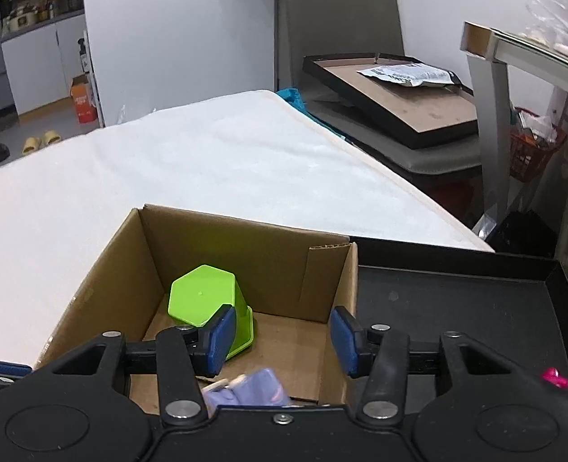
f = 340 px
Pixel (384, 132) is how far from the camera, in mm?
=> 617 mm
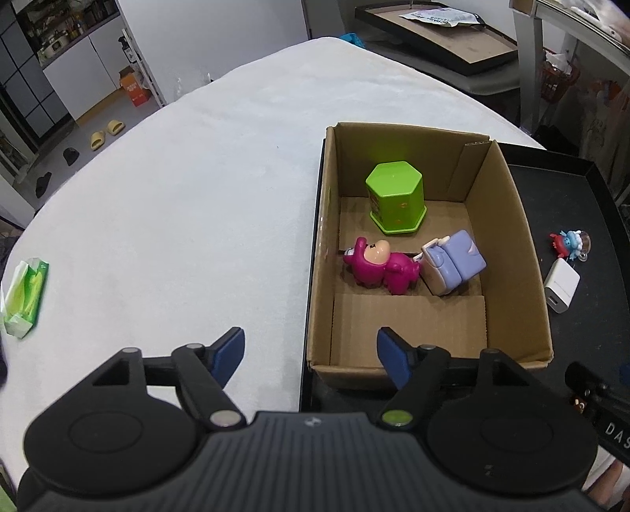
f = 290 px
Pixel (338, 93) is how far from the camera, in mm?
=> 448 mm
